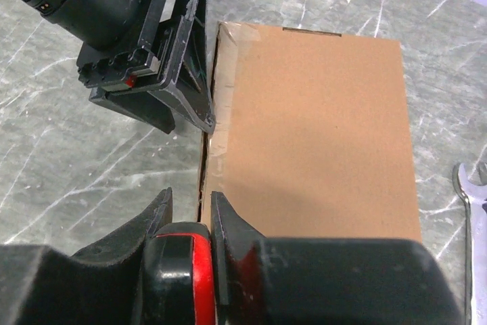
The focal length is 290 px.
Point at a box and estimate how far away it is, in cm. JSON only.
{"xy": [306, 162], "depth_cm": 25.1}
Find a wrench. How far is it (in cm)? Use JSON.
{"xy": [471, 192], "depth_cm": 31.2}
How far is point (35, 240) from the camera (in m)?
0.280
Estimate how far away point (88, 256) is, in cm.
6.9
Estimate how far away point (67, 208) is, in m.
0.290
